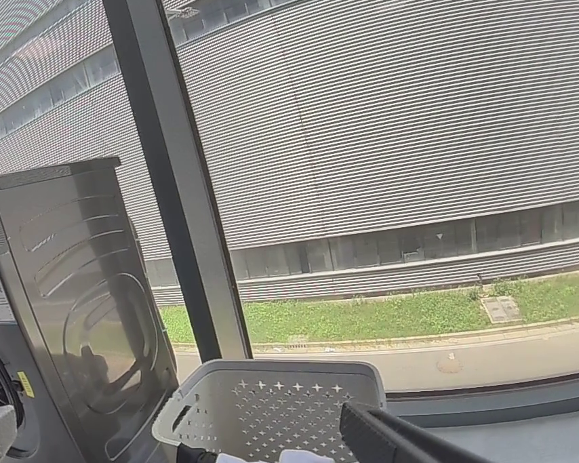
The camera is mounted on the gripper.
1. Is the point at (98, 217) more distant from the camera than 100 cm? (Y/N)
N
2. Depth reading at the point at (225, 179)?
I'd say 93.8 cm.
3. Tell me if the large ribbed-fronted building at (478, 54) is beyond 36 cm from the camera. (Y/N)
Y
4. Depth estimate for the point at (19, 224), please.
That's 44.6 cm.
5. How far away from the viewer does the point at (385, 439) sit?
8.6 cm or so.
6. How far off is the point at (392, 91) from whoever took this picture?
The point at (392, 91) sits about 82.9 cm away.
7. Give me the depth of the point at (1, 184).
41.6 cm.
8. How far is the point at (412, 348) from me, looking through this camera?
Estimated at 99.3 cm.
